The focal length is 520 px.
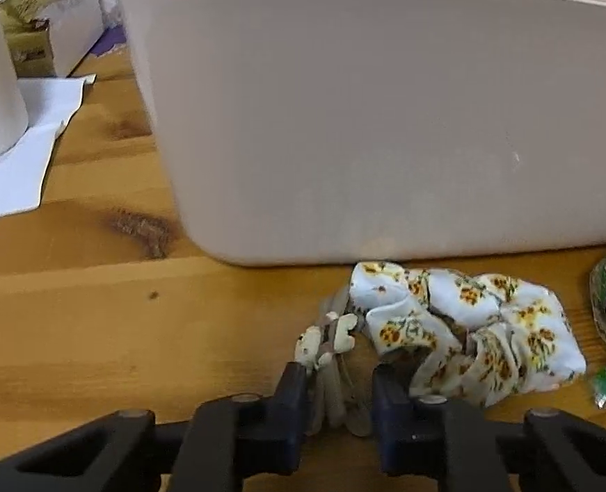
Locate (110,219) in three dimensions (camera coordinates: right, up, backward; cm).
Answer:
(-9.0, 1.2, -23.0)

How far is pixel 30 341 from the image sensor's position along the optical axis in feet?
0.60

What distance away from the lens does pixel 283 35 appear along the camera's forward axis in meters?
0.12

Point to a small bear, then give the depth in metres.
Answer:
(329, 355), 0.146 metres

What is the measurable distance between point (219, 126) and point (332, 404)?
8.7 cm

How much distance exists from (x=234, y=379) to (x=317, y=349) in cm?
4.1

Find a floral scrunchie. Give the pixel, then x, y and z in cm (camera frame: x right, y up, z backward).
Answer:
(472, 333), at (5.2, -2.7, -15.1)

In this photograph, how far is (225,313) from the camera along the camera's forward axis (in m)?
0.19

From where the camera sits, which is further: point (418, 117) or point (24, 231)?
point (24, 231)

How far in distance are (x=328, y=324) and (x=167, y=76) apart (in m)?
0.09

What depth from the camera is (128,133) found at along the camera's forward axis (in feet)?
0.92

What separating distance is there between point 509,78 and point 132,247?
0.16m

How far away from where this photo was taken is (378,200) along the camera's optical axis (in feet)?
0.56

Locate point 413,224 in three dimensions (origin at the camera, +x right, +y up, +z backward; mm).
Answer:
(39, 8, -181)

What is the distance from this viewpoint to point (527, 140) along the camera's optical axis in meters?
0.15

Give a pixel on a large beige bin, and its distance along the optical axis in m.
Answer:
(410, 103), 0.140 m

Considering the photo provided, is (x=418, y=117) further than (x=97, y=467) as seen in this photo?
Yes

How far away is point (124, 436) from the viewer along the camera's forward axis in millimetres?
86

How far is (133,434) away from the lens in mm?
86

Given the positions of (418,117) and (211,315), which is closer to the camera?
(418,117)
